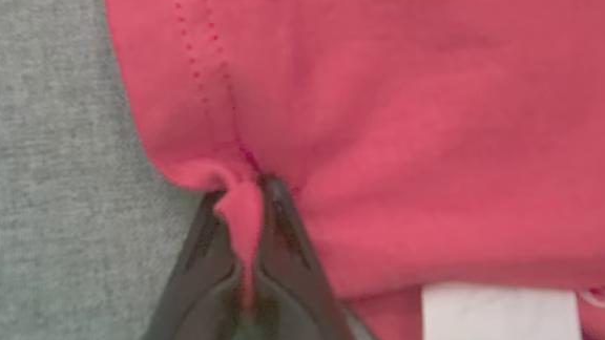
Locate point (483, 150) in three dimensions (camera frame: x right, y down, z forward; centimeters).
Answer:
(3.3, -0.4, 9.9)

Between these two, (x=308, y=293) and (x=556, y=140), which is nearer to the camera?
(x=308, y=293)

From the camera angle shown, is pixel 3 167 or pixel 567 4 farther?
pixel 567 4

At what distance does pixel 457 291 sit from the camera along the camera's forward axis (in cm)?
9.4

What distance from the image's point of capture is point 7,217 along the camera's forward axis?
8.4cm

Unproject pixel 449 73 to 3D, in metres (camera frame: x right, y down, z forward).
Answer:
(0.028, -0.019, 0.101)

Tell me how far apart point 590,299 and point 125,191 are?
85 millimetres

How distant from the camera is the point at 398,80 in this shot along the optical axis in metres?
0.101

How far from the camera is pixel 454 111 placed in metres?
0.099

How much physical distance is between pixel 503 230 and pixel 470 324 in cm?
1.8

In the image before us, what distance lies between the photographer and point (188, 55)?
88 millimetres

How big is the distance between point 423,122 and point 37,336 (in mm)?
77

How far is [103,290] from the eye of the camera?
0.279ft

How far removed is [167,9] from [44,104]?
0.029 m

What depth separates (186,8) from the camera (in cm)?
8.9

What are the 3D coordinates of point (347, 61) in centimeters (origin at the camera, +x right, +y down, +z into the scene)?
(0.8, -2.1, 9.9)

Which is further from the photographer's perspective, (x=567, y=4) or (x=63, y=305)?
(x=567, y=4)

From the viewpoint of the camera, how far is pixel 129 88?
8.8 cm

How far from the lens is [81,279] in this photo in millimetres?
84

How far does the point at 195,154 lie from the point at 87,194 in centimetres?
2.1
